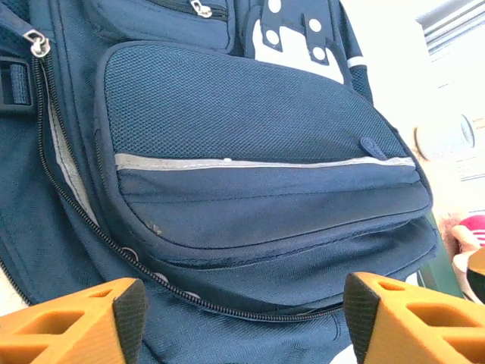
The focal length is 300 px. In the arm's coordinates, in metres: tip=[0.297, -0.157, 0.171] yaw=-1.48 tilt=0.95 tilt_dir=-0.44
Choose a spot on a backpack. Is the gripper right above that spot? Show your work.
Backpack: at (150, 162)
Spot straight below the gripper: (164, 283)
Offset right in the picture ≈ -0.015 m
Offset up in the picture ≈ 0.060 m
Picture right, in the arm's axes = (cos(yaw), sin(yaw)) = (cos(-1.48), sin(-1.48)) = (0.091, -0.996)
Picture up, in the arm's axes = (-sin(yaw), cos(yaw)) = (0.996, 0.091)
Move = offset right × picture right + offset up × picture up = -0.015 × (0.091, -0.996) + 0.060 × (0.996, 0.091) = (0.058, 0.020) m
Goal = tip + move = (0.297, -0.157) + (0.058, 0.020) = (0.355, -0.137) m
Length of the move = √(0.058² + 0.020²) = 0.061 m
Lined up (within 0.02 m)? 0.061 ≥ 0.02, so no
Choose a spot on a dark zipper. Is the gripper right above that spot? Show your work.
Dark zipper: at (220, 13)
Spot straight below the gripper: (164, 283)
Offset right in the picture ≈ 0.038 m
Offset up in the picture ≈ 0.218 m
Picture right, in the arm's axes = (cos(yaw), sin(yaw)) = (cos(-1.48), sin(-1.48)) = (0.091, -0.996)
Picture up, in the arm's axes = (-sin(yaw), cos(yaw)) = (0.996, 0.091)
Move = offset right × picture right + offset up × picture up = 0.038 × (0.091, -0.996) + 0.218 × (0.996, 0.091) = (0.221, -0.018) m
Goal = tip + move = (0.297, -0.157) + (0.221, -0.018) = (0.518, -0.175) m
Length of the move = √(0.221² + (-0.018)²) = 0.222 m
Lined up (within 0.02 m)? 0.222 ≥ 0.02, so no
